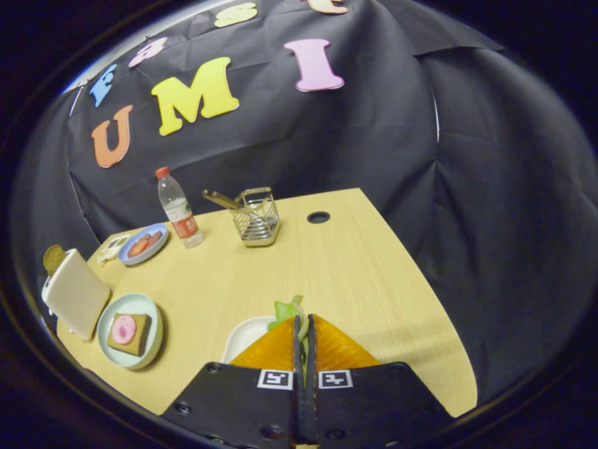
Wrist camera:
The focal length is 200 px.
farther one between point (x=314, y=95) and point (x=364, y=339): Point (x=314, y=95).
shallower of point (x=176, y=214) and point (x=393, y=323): Point (x=393, y=323).
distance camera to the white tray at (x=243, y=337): 8.7in.
